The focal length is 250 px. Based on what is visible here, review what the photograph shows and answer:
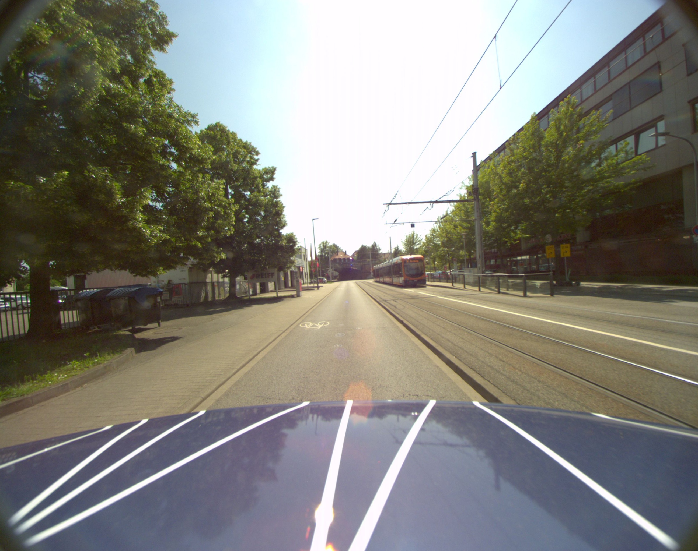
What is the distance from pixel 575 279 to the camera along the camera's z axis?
20752 mm

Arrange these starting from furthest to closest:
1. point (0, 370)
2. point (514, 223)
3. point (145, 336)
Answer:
point (514, 223), point (145, 336), point (0, 370)

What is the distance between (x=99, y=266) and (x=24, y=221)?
1156mm

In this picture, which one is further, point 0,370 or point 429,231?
point 429,231

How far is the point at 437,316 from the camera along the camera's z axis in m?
8.71

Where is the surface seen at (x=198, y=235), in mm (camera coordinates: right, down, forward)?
(-4494, -1255, 7263)

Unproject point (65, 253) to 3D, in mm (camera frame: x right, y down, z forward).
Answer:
(-5295, -464, 4547)

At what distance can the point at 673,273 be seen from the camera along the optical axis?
15.2 m

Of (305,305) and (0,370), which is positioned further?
(305,305)

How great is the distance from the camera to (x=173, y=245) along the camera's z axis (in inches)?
310

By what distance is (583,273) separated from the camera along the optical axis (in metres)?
20.9

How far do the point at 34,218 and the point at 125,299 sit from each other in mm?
4294

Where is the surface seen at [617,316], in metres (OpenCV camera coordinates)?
(7.42, 1.07, 6.82)

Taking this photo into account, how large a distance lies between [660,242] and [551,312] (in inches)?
613

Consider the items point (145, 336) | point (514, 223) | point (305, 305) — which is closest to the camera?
point (145, 336)

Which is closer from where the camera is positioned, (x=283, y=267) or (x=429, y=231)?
(x=283, y=267)

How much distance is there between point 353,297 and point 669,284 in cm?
1948

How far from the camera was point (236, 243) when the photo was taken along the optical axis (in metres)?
17.4

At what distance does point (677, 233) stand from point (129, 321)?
27.9m

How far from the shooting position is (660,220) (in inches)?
690

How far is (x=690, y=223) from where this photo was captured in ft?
50.4

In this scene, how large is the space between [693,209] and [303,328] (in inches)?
972

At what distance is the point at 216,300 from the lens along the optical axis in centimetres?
1905
